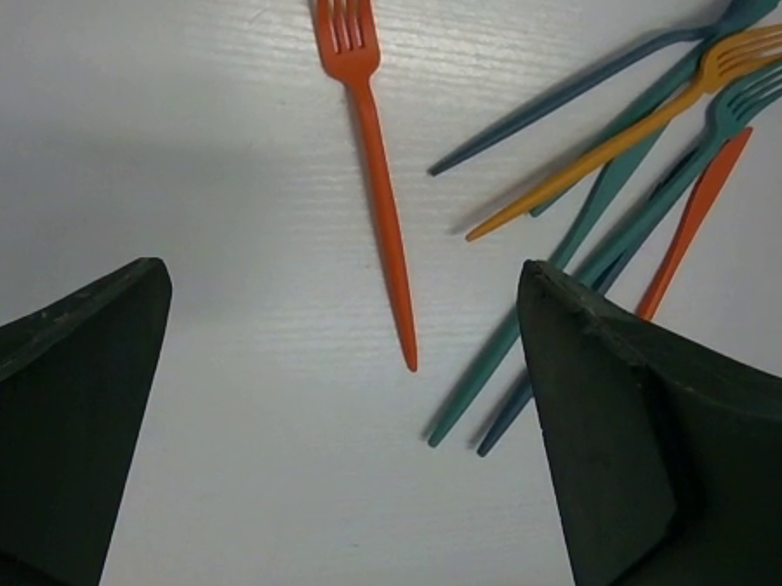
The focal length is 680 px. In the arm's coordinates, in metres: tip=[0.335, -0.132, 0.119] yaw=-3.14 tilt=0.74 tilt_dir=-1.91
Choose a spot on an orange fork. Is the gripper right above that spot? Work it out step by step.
Orange fork: pixel (371, 146)
Spot straight below the gripper: (260, 182)
Error right in the image ≈ 0.043 m
Error up in the image ≈ 0.012 m
Image right, in the arm's axes = (cos(yaw), sin(yaw)) = (cos(-3.14), sin(-3.14)) = (-1.000, -0.002)
Image up, in the arm's axes = (-sin(yaw), cos(yaw)) = (0.002, -1.000)
Move = error right × image right + error up × image up = 0.043 × (-1.000, -0.002) + 0.012 × (0.002, -1.000) = (-0.043, -0.012) m
Goal = tip + move = (0.335, -0.132) + (-0.043, -0.012) = (0.292, -0.144) m
Distance to move = √((-0.043)² + (-0.012)²) = 0.045 m
Lined up (within 0.02 m)? 0.045 ≥ 0.02, so no
